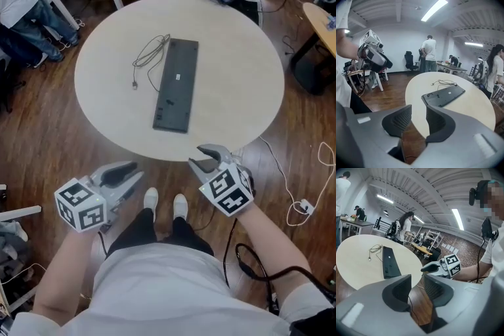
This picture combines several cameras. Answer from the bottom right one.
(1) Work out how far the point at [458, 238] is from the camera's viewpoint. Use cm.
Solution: approx. 219.8 cm
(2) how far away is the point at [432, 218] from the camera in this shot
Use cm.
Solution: approx. 282.9 cm
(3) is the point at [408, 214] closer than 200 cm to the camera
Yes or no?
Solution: yes
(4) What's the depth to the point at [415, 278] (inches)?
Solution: approx. 14.5 in
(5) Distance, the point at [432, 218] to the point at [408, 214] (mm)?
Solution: approx. 2528 mm
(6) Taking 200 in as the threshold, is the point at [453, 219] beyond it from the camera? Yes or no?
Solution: no
